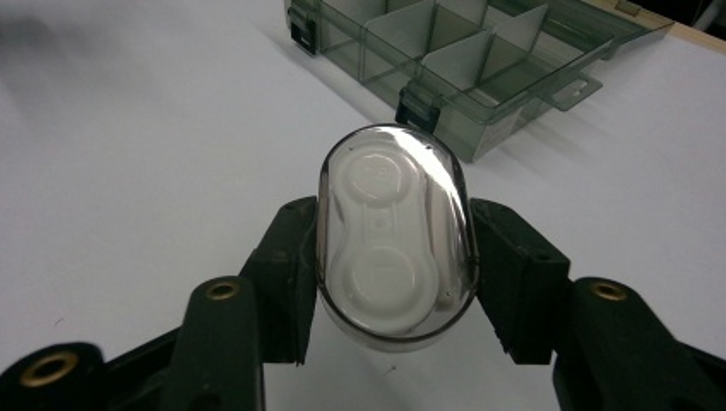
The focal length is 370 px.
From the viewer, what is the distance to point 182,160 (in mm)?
205

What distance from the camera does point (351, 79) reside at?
260mm

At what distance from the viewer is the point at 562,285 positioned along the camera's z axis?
0.069 m

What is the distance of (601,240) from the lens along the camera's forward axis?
18.8cm

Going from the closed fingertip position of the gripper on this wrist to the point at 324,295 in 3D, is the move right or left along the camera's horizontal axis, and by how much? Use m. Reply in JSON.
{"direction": "left", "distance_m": 0.017}

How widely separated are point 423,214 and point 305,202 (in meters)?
0.030

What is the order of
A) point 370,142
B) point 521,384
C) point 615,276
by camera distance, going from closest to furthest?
point 370,142 < point 521,384 < point 615,276

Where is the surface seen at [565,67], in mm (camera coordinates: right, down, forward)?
(115, -77, 208)

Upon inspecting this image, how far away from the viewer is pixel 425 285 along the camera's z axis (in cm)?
7.8

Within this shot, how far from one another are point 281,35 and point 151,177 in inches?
6.25

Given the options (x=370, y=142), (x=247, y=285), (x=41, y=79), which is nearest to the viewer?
(x=247, y=285)

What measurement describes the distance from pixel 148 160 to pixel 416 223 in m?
0.181

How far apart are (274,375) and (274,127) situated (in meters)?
0.142

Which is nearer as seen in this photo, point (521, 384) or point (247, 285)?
point (247, 285)

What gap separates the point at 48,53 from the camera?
0.851ft

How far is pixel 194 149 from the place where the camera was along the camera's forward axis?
211 mm

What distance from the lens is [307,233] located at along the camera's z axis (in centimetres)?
7.9

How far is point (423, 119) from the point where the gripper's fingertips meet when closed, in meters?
0.114

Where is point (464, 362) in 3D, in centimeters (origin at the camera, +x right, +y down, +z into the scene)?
(4.1, 6.3, 14.8)

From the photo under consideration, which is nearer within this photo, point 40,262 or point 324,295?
point 324,295

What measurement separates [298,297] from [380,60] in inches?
7.33

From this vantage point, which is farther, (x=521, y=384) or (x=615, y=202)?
(x=615, y=202)

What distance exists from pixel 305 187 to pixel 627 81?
0.844 feet

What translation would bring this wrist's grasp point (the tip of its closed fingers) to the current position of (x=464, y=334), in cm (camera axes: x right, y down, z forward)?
(3.4, 4.8, 4.3)

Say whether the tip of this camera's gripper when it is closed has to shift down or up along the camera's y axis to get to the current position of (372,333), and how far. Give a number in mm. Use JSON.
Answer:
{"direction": "down", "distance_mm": 19}

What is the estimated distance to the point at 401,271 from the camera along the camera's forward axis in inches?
3.05

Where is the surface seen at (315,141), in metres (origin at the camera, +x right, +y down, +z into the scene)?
(-0.027, -0.038, 0.220)
